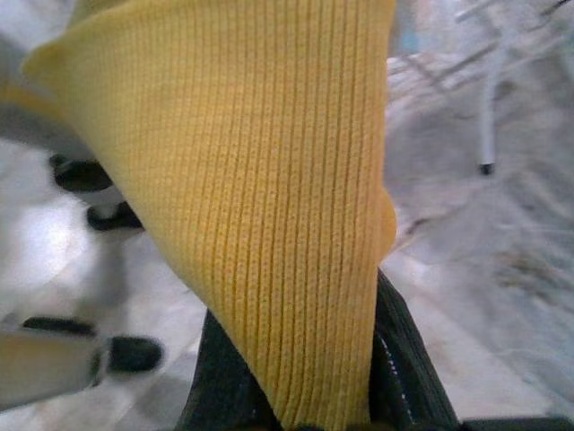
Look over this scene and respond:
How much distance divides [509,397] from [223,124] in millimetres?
1001

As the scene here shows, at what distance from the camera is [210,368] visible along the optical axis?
0.061 m

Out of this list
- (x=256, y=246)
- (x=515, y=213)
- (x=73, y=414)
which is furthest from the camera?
(x=515, y=213)

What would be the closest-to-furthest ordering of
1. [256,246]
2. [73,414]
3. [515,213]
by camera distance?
[256,246], [73,414], [515,213]

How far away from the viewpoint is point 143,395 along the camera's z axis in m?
0.682

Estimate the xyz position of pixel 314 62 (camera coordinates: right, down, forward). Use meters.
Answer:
(0.005, -0.024, 0.060)

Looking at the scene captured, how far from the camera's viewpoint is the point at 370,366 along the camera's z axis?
0.063 metres

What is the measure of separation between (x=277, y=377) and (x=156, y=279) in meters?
0.759

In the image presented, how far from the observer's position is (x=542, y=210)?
0.983 meters

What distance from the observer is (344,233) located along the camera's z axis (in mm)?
61

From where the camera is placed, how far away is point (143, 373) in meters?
0.693

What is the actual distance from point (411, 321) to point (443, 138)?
104.7 centimetres

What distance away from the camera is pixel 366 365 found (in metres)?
0.063

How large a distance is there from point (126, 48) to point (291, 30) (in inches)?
1.35

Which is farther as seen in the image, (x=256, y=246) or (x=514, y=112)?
(x=514, y=112)

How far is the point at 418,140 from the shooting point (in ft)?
3.256

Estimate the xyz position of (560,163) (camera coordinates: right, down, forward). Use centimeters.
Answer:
(78.6, -13.0, 104.2)

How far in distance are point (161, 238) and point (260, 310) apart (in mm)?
23

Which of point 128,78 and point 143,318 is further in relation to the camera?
point 143,318

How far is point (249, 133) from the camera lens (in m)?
0.062

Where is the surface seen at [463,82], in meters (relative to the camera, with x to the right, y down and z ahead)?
(0.528, -0.379, 1.087)

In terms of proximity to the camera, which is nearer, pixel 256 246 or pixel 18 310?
pixel 256 246

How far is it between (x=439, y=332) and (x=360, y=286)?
88.4 centimetres
